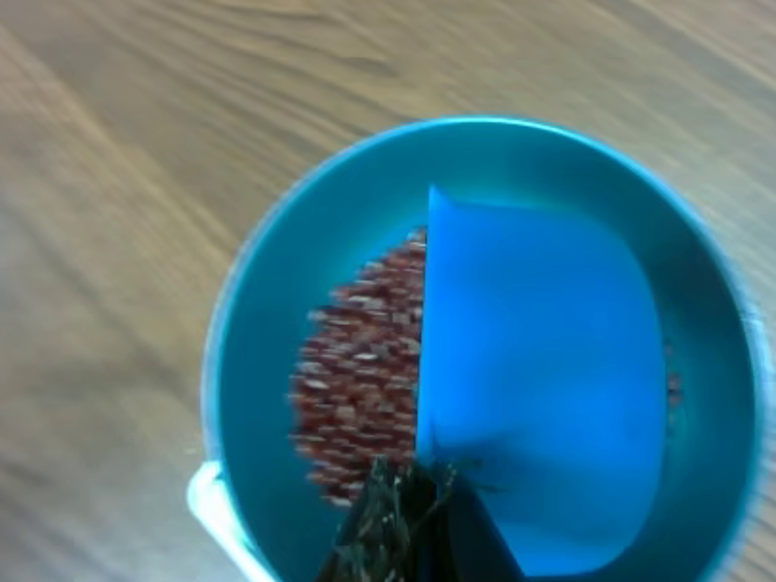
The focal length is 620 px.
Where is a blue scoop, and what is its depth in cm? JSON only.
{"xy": [544, 357], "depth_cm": 10.9}
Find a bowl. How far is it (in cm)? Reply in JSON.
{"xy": [498, 161], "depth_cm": 20.9}
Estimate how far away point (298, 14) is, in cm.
32.5
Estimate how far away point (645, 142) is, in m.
0.279
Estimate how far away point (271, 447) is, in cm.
21.5
